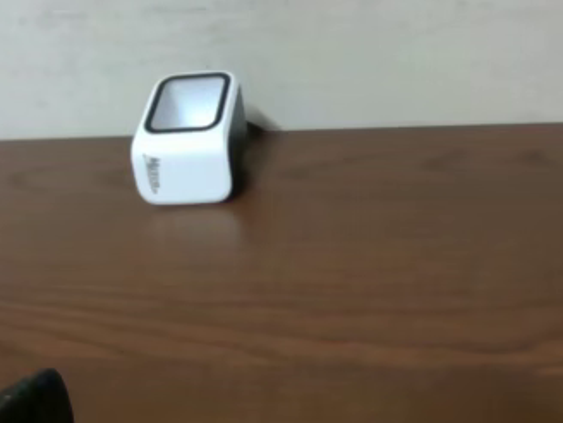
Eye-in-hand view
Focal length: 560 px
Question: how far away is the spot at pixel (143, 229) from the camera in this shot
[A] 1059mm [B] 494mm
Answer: B

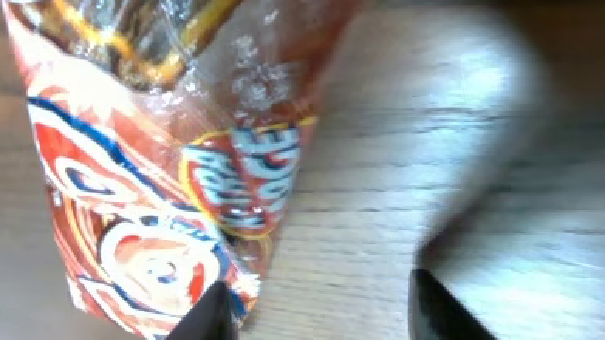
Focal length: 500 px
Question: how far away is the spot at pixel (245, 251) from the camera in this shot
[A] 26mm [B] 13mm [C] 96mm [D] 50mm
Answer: C

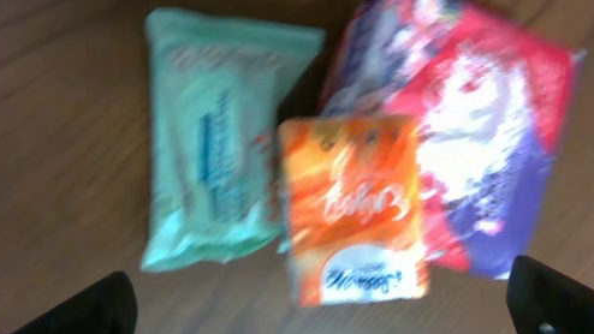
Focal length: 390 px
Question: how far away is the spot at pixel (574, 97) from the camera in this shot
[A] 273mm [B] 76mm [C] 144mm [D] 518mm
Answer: A

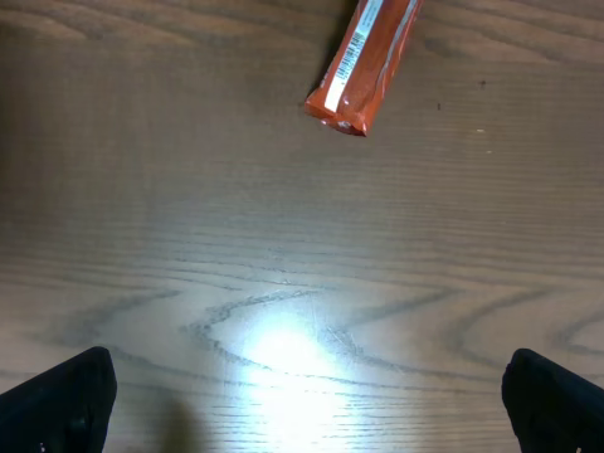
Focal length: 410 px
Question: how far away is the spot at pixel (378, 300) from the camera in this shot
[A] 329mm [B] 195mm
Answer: A

